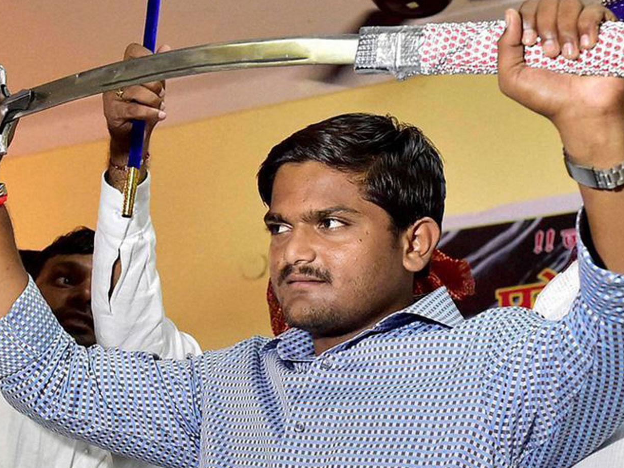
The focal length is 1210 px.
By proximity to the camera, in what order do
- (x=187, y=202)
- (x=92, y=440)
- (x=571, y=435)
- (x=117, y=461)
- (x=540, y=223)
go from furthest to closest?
(x=187, y=202)
(x=540, y=223)
(x=117, y=461)
(x=92, y=440)
(x=571, y=435)

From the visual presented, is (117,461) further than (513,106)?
No

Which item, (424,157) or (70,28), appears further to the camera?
(70,28)

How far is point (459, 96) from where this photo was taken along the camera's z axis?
10.8ft

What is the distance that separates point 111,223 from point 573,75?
89 cm

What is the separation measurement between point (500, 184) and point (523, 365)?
6.54ft

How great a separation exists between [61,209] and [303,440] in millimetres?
2728

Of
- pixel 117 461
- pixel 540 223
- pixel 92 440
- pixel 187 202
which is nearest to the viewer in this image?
pixel 92 440

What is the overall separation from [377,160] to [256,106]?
2169 mm

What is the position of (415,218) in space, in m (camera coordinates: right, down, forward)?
(0.13, -0.02, 1.51)

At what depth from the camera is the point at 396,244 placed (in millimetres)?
1479

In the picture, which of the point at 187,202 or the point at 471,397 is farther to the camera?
the point at 187,202

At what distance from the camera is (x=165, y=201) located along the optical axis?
12.1 feet

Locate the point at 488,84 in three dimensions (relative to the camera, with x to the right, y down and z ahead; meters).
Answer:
(0.48, -0.40, 3.27)

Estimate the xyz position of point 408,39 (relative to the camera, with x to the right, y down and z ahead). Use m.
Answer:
(0.09, -0.18, 1.12)

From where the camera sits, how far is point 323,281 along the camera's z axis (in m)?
1.40

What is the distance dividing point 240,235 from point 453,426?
234 cm

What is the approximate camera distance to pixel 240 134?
3.65 metres

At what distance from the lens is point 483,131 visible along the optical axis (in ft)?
10.6

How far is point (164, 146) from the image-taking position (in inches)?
149

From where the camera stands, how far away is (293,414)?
1.36 metres

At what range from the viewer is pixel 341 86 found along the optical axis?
137 inches

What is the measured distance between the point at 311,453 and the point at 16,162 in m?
2.97
